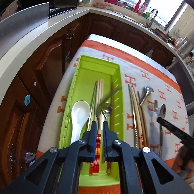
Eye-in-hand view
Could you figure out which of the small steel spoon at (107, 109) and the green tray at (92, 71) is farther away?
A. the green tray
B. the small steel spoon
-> A
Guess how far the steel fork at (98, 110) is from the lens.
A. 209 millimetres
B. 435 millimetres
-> A
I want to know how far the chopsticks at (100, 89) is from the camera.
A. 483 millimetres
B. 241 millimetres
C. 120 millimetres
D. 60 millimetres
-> B
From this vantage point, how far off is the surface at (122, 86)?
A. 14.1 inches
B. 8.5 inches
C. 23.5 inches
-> B
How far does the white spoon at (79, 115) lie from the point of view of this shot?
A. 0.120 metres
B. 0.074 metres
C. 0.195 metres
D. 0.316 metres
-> C
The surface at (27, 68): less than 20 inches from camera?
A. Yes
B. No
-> A
